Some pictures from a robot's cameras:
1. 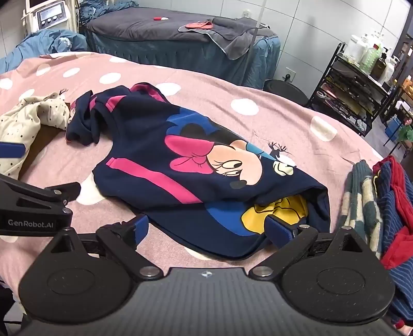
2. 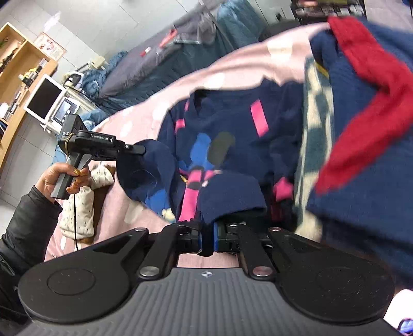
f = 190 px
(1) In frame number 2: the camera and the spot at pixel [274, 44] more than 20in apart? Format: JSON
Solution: {"estimate": false}
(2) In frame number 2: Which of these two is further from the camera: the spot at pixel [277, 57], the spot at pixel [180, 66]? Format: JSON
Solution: {"estimate": "spot at pixel [180, 66]"}
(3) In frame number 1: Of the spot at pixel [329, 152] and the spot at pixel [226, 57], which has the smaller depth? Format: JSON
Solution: {"estimate": "spot at pixel [329, 152]"}
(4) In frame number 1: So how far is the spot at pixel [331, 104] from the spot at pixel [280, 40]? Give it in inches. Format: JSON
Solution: {"estimate_in": 26.5}
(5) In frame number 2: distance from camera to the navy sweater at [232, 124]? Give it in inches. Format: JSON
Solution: {"estimate_in": 12.2}
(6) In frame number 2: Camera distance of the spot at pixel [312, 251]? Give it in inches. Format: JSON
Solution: {"estimate_in": 2.6}
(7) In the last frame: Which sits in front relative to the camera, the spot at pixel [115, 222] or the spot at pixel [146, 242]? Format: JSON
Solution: {"estimate": "spot at pixel [146, 242]"}
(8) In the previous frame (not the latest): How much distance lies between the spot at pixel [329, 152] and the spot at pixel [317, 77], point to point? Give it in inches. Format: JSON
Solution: {"estimate_in": 43.4}
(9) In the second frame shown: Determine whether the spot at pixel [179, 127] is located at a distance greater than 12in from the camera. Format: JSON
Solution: {"estimate": true}
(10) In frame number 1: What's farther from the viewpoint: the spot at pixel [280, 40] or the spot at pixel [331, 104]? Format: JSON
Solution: {"estimate": "spot at pixel [280, 40]"}
